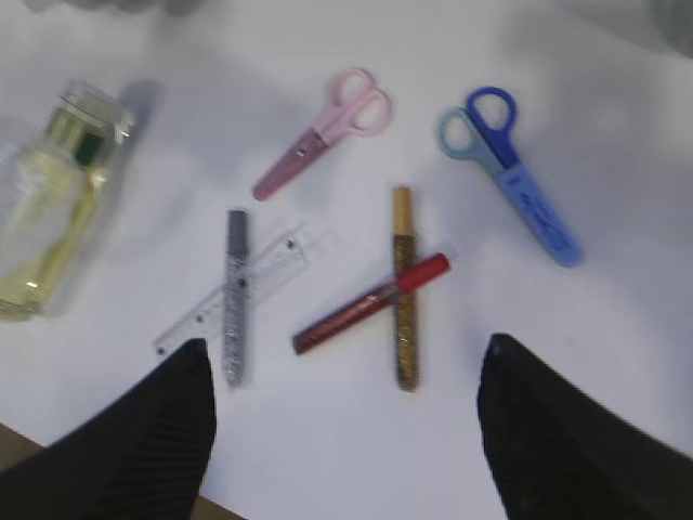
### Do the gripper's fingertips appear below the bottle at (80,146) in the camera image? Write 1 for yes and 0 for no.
1

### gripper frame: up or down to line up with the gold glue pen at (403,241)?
Down

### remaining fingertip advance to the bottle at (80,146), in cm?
33.3 centimetres

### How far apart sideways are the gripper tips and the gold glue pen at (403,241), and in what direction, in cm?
Right 4.3 centimetres

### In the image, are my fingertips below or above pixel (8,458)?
Above

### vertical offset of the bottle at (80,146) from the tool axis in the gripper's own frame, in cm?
Down 3.8 centimetres

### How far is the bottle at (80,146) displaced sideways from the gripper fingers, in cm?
Left 20.7 centimetres

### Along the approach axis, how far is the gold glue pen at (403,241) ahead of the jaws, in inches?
8.5 inches

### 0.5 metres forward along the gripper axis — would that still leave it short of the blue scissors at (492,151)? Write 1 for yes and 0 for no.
0

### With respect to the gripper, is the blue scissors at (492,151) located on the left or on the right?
Right

